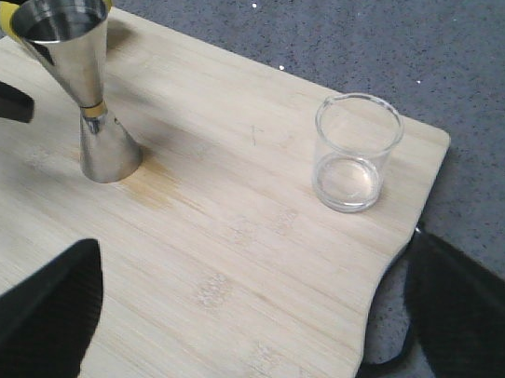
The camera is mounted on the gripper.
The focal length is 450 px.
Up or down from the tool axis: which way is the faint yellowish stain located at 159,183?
down

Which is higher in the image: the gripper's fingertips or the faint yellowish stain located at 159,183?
the faint yellowish stain located at 159,183

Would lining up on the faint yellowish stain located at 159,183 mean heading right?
no

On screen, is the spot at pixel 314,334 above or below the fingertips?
below

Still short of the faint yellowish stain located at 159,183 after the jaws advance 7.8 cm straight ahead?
yes

